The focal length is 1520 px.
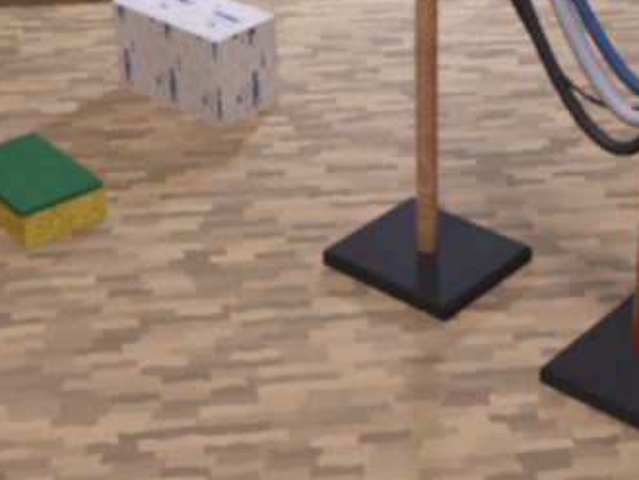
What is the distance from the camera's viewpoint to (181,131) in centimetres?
124.7

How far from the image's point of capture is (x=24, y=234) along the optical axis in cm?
109.5

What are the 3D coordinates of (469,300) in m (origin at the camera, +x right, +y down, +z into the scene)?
(0.100, 0.040, 1.014)

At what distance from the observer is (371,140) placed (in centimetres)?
122.1

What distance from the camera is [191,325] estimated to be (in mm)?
1016

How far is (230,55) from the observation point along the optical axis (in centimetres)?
122.1

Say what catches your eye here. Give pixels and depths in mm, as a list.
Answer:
- sponge (32, 189): 1110 mm
- box (197, 51): 1227 mm

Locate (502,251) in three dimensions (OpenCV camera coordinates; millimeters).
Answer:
(126, 8, 1047)

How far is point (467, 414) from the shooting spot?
0.923 meters

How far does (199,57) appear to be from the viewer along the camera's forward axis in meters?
1.228

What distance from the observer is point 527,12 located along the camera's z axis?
897 millimetres
